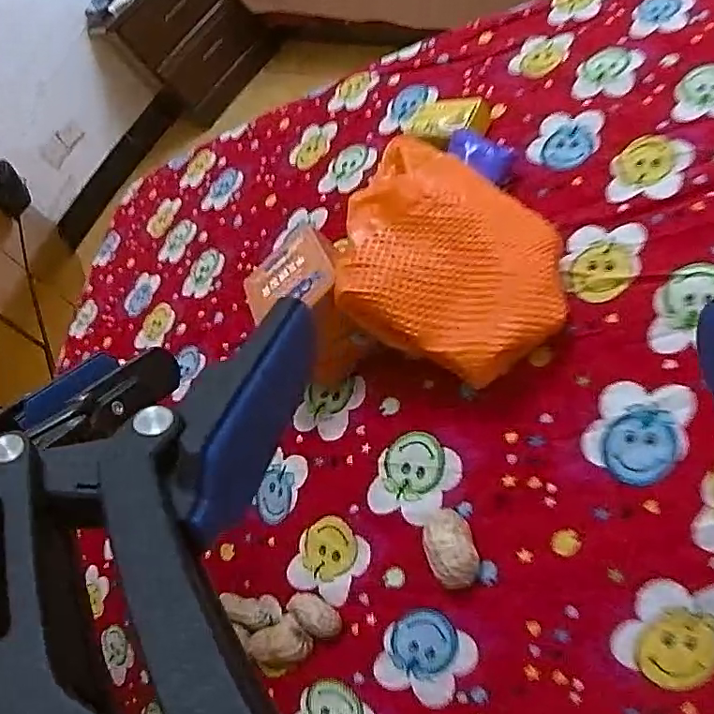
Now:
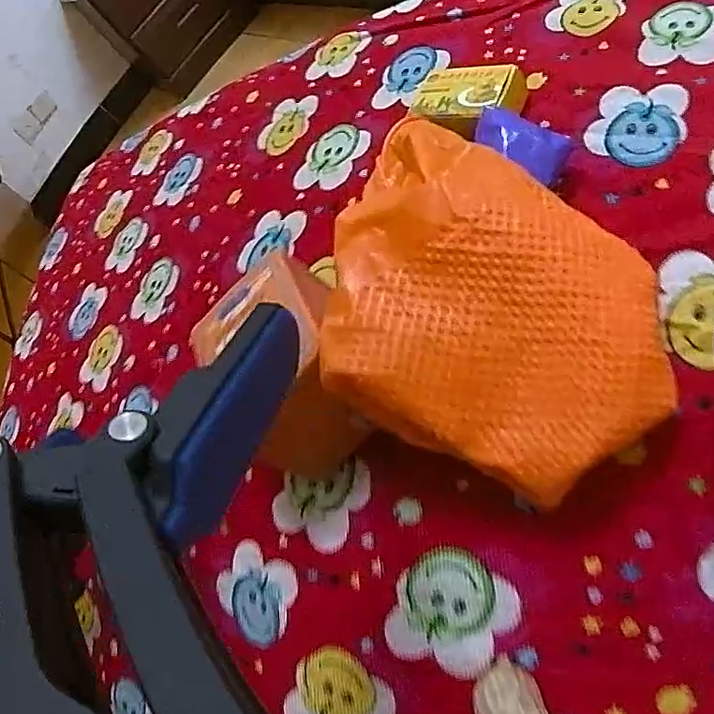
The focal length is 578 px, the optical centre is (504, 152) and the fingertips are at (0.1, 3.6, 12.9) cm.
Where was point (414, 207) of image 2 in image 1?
[399, 189]
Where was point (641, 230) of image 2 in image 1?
[557, 212]
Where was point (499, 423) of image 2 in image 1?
[448, 326]
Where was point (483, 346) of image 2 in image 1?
[438, 275]
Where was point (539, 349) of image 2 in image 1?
[475, 278]
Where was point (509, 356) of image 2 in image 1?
[455, 282]
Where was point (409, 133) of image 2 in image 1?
[399, 146]
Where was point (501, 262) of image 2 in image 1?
[452, 223]
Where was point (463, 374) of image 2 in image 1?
[426, 293]
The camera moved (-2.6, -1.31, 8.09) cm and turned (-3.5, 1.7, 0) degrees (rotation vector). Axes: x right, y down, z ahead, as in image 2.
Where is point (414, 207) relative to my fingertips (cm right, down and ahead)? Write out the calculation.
Same point in image 1: (399, 189)
Lens distortion: small
Corrected for the turn = (399, 189) rotated by (3.5, -1.7, 0) degrees = (381, 154)
Shift in y = 154 - 207 = -53 px
Pixels from centre = 154 - 152 = 2 px
Depth = (focal length · move down - pixels from centre · move ahead) / shift = (578 · (-1.31) - 2 · 8.09) / (-53) = (-757.18 - 16.18) / (-53) = -773.36 / (-53) = 14.6 cm
Right of the camera = (x - centre x) · depth / focal length = (414 - 504) · 14.6 / 578 = -2.3 cm
Down from the camera = (y - centre y) · depth / focal length = (207 - 152) · 14.6 / 578 = 1.4 cm
From the fingertips = (right, down, depth) - fingertips = (-2.3, 1.4, 14.6) - (0.1, 3.6, 12.9) = (-2.4, -2.2, 1.7) cm
Between the fingers? no
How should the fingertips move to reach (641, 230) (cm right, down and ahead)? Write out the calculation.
Same point in image 1: (557, 212)
Lens distortion: small
Corrected for the turn = (557, 212) rotated by (3.5, -1.7, 0) degrees = (540, 176)
Shift in x = 540 - 641 = -101 px
Pixels from centre = 540 - 504 = 36 px
Depth = (focal length · move right - pixels from centre · move ahead) / shift = (578 · (-2.6) - 36 · 8.09) / (-101) = (-1502.8 - 291.24) / (-101) = -1794.04 / (-101) = 17.8 cm
Right of the camera ≈ 4.3 cm
Down from the camera ≈ 2.5 cm
From the fingertips = (right, down, depth) - fingertips = (4.3, 2.5, 17.8) - (0.1, 3.6, 12.9) = (4.2, -1.1, 4.9) cm
Between the fingers? no
